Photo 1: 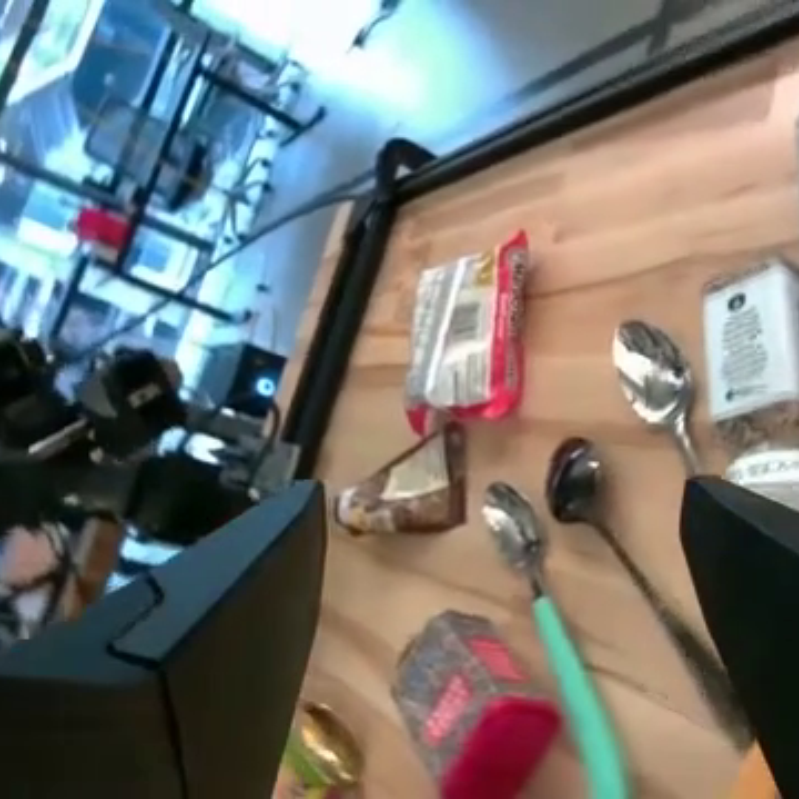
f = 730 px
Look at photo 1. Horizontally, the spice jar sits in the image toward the right.
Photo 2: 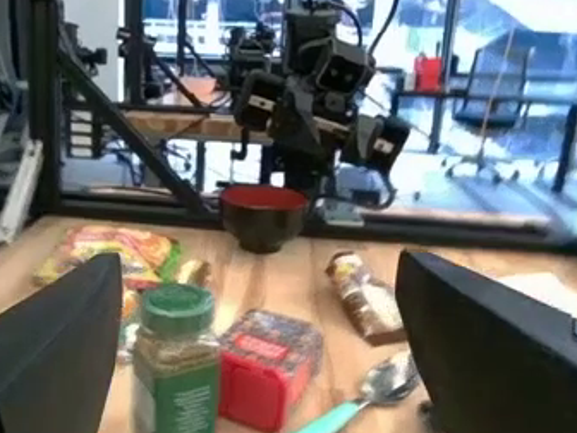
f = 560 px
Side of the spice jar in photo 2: left.
